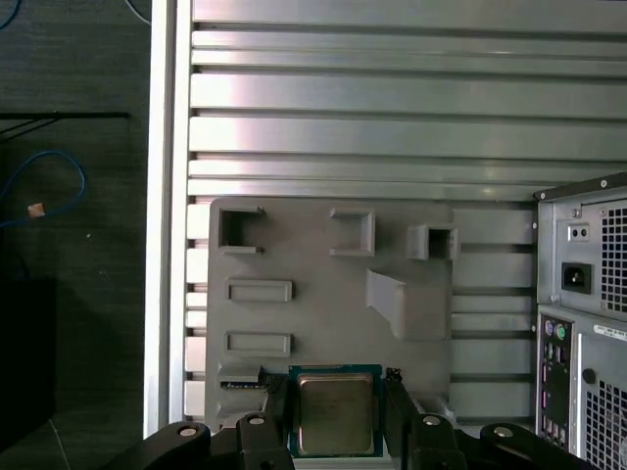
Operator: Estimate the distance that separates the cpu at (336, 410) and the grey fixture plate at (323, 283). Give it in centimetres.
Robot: 19.5cm.
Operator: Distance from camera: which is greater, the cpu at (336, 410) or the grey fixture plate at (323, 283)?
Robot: The grey fixture plate.
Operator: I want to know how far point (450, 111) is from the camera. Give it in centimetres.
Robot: 35.7cm.
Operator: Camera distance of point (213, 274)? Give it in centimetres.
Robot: 34.5cm.
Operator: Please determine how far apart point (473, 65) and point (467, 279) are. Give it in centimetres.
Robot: 19.9cm.
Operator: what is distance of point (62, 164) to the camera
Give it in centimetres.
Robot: 121.8cm.
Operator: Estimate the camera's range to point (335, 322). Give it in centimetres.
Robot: 34.6cm.
